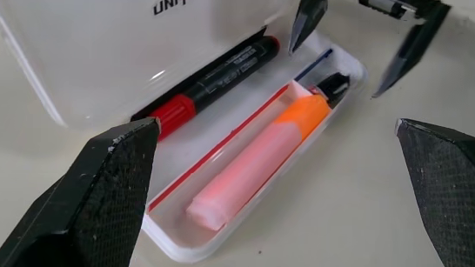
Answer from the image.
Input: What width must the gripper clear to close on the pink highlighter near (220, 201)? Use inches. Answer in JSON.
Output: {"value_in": 0.8}
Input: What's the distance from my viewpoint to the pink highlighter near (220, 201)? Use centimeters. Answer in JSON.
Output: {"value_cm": 17.0}
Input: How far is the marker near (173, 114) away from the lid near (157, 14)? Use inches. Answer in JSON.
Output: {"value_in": 2.3}
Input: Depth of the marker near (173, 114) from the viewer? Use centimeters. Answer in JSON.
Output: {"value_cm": 20.0}
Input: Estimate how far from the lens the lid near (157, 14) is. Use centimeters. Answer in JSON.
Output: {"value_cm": 19.8}
